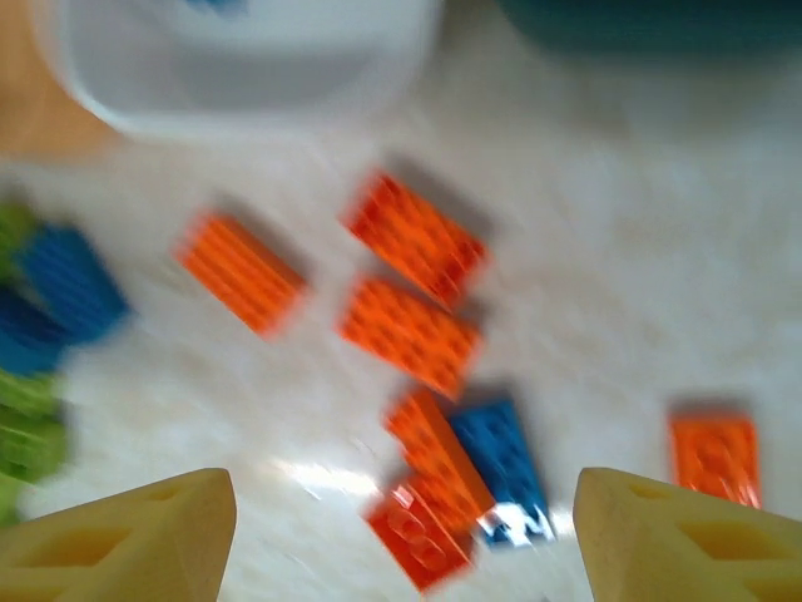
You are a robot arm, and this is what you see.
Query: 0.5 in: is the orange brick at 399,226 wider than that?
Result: yes
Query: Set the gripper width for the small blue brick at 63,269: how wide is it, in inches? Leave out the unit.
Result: 1.5
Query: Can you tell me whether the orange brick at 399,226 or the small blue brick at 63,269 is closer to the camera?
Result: orange brick
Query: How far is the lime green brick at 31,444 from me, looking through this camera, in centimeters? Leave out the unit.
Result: 29.0
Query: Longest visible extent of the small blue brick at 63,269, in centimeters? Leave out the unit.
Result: 6.6
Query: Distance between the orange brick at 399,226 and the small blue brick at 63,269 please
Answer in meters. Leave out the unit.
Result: 0.191
